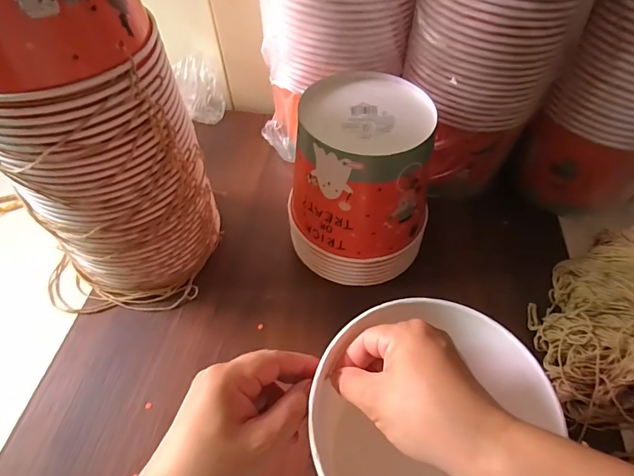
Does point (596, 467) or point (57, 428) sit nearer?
point (596, 467)

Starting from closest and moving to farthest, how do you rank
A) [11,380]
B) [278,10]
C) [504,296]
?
[278,10] < [504,296] < [11,380]

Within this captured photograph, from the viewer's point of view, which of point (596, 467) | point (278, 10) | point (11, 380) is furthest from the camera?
point (11, 380)

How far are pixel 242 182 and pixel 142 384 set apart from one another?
286mm

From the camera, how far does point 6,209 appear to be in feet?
1.839

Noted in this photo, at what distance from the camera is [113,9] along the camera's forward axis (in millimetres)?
294

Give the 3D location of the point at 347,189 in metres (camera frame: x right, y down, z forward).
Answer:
(0.029, -0.045, 0.367)

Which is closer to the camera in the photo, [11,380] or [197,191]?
[197,191]

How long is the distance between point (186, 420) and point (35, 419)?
23.8cm

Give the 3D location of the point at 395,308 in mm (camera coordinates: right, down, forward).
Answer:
(61, 55, 307)

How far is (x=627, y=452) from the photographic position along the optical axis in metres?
0.348

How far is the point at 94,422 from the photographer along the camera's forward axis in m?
0.388

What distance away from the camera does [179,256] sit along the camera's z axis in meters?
0.455

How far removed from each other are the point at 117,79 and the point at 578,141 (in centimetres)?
47.7

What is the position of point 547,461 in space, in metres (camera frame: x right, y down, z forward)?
(0.107, 0.103, 0.177)

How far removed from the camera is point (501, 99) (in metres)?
0.389

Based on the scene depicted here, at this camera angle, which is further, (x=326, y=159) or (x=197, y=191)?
(x=197, y=191)

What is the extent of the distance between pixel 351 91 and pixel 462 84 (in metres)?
0.112

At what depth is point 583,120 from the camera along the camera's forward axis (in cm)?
40.8

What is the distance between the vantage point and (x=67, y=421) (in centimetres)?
38.9

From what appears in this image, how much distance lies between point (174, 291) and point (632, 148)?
520mm

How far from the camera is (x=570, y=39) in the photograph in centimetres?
36.6

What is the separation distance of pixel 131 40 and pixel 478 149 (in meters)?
0.369
